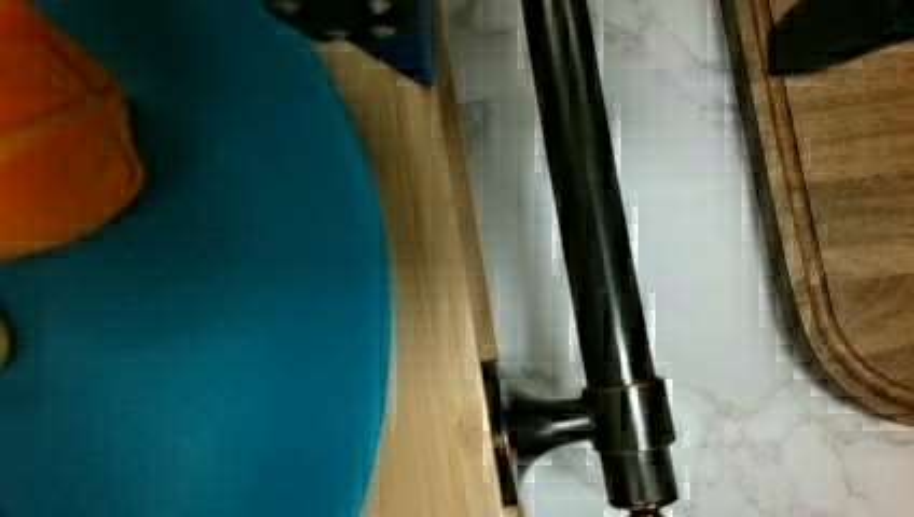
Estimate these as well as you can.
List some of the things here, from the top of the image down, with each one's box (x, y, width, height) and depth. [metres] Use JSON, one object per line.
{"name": "wooden cutting board", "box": [722, 0, 192, 424], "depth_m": 0.279}
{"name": "blue round plate", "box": [0, 0, 390, 517], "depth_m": 0.166}
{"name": "orange pepper", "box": [0, 0, 142, 261], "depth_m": 0.138}
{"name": "wooden tray", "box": [0, 0, 511, 517], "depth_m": 0.165}

